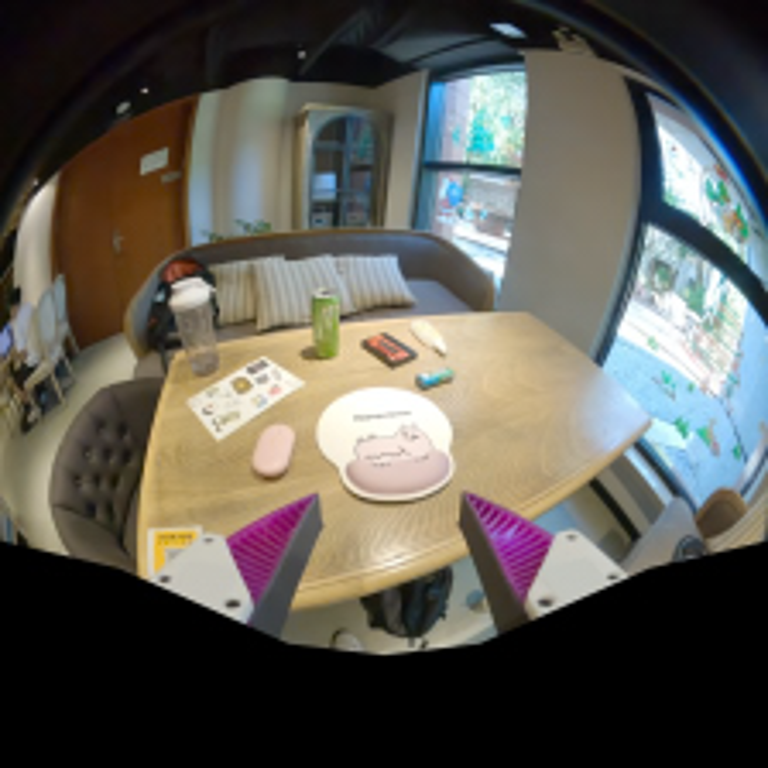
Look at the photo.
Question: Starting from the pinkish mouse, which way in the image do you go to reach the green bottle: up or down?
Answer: Up

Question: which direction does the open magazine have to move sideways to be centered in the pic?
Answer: Right

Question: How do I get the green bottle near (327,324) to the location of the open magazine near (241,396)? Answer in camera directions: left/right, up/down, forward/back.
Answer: Left by 16.4 cm, down by 15.2 cm, back by 7.1 cm

